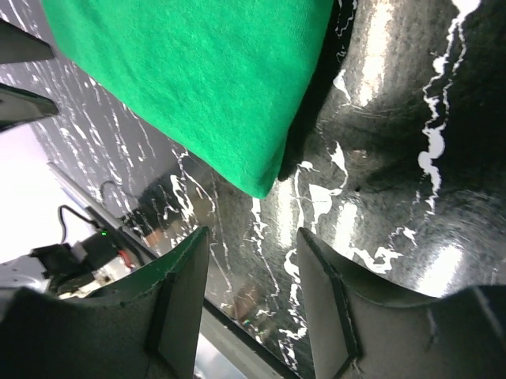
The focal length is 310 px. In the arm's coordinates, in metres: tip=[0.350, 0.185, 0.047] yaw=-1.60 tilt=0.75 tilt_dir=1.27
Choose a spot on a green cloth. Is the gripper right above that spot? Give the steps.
Green cloth: at (217, 73)
Spot straight below the gripper: (300, 194)
Offset right in the picture ≈ -0.040 m
Offset up in the picture ≈ 0.063 m
Picture right, in the arm's axes = (cos(yaw), sin(yaw)) = (cos(-1.60), sin(-1.60)) = (-0.029, -1.000)
Picture up, in the arm's axes = (-sin(yaw), cos(yaw)) = (1.000, -0.029)
Move = offset right · picture right + offset up · picture up = -0.040 · (-0.029, -1.000) + 0.063 · (1.000, -0.029) = (0.064, 0.038) m
Target = tip + move = (0.350, 0.185) + (0.064, 0.038) = (0.414, 0.223) m
Length of the move = √(0.064² + 0.038²) = 0.074 m
Lined up (within 0.02 m)? 0.074 ≥ 0.02, so no
